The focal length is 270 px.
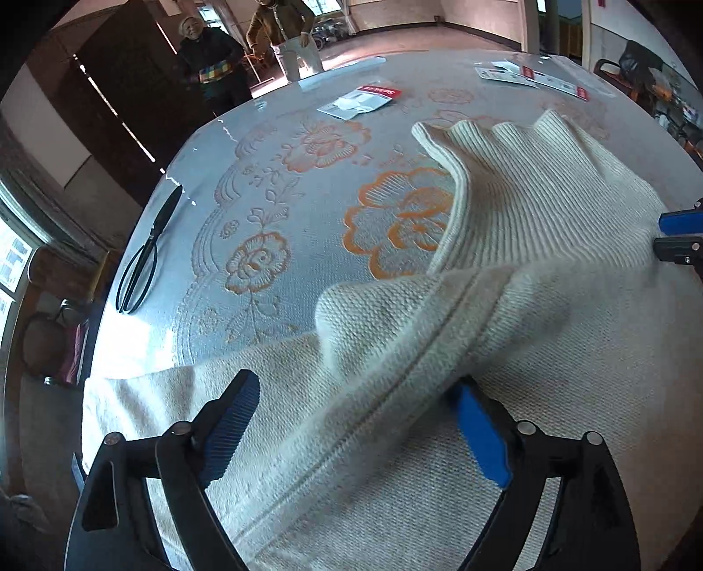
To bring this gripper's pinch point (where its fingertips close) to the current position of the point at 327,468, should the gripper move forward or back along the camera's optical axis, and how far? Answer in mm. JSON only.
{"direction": "back", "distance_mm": 34}

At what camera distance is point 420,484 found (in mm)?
98

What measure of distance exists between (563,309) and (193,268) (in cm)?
26.9

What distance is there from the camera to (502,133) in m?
0.183

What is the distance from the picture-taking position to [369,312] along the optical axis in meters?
0.120

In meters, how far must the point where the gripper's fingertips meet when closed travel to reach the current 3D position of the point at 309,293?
0.057

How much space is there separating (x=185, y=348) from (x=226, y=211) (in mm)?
138

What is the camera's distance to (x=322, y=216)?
19.1cm

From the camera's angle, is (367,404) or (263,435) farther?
(263,435)

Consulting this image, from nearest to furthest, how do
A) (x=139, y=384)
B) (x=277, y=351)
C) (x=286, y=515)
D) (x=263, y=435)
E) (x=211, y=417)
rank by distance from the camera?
(x=211, y=417)
(x=286, y=515)
(x=263, y=435)
(x=277, y=351)
(x=139, y=384)

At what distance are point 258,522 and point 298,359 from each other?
0.094 metres

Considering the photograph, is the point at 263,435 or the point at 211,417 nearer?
the point at 211,417

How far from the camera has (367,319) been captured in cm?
11.9

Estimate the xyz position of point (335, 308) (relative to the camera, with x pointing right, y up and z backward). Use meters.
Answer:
(-0.008, -0.003, -0.129)

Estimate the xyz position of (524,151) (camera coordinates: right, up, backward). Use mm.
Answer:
(146, 126, -170)

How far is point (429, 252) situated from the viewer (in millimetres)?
152

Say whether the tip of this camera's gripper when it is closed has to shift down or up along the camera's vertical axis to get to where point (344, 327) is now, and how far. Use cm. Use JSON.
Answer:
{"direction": "up", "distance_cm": 2.3}

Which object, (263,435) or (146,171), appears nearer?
(263,435)

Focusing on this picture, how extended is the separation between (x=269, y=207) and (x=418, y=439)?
0.671 feet

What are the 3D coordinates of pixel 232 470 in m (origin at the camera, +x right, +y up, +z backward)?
(-0.068, -0.097, -0.123)

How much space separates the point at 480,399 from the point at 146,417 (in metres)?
0.228

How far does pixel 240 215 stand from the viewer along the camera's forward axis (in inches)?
8.85

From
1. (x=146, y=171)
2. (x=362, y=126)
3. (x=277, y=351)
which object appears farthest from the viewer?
(x=146, y=171)

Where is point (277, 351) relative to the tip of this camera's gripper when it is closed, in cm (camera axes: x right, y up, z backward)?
(-4.2, 0.6, -1.9)

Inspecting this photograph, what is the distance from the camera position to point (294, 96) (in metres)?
0.354

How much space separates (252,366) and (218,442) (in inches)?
3.10

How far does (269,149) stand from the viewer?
271mm
